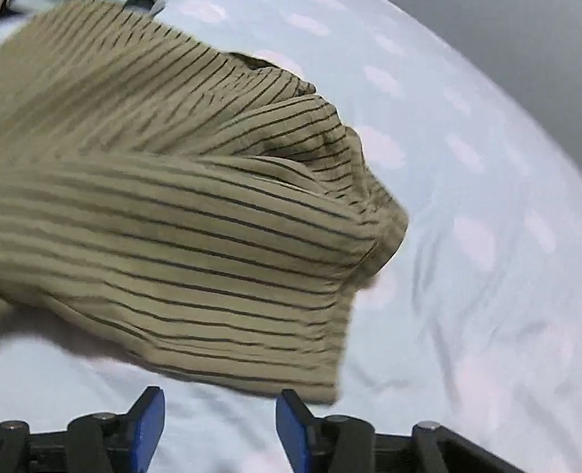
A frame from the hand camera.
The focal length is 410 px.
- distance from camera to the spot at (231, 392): 0.202 m.
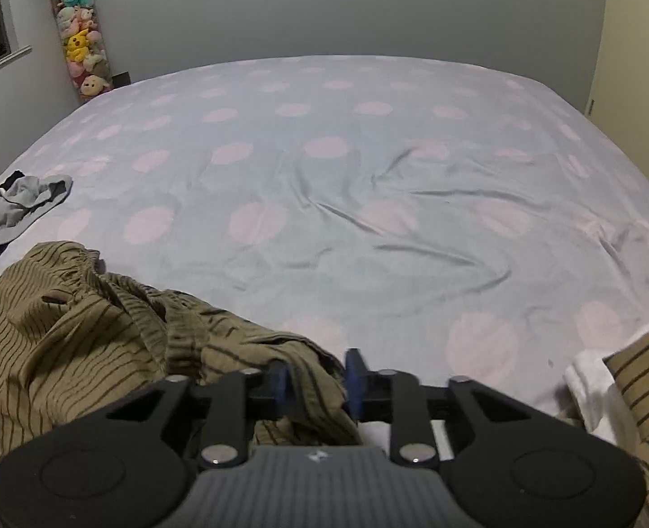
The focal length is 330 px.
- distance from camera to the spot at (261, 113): 0.590 m.
